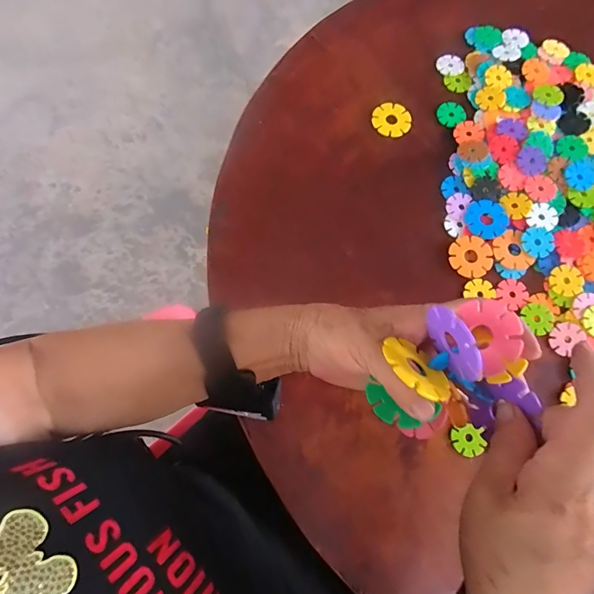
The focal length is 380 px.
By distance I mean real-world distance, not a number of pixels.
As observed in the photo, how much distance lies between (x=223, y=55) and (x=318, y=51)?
0.892 m

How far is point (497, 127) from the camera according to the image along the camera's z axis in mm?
417

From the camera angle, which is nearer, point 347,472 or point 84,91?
point 347,472

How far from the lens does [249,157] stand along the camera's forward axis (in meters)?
0.404

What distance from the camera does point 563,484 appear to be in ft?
0.552

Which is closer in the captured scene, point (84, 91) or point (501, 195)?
point (501, 195)

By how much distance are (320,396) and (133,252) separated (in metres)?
0.767

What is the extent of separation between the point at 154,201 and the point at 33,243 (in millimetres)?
311

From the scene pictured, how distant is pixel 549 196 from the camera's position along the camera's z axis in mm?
394

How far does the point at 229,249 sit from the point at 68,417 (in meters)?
0.200

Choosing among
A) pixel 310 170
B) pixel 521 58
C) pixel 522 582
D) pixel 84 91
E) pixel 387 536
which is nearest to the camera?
pixel 522 582

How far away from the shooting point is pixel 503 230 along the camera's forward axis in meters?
0.389

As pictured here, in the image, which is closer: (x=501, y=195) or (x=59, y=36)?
(x=501, y=195)

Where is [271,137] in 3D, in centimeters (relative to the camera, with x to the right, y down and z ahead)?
(-2.7, -17.2, 40.8)

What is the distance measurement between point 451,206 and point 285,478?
31.4cm

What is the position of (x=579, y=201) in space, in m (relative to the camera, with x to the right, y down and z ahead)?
(0.295, -0.100, 0.395)

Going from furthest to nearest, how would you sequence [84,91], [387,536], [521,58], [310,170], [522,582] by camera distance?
[84,91] > [521,58] > [310,170] > [387,536] > [522,582]

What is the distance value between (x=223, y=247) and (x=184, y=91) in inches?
35.78

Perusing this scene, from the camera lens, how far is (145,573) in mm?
196

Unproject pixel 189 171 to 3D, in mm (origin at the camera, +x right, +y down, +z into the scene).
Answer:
(-288, -337, 1016)

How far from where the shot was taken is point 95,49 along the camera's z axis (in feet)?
3.583

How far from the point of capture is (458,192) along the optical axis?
402mm

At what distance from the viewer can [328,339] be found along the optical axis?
9.35 inches
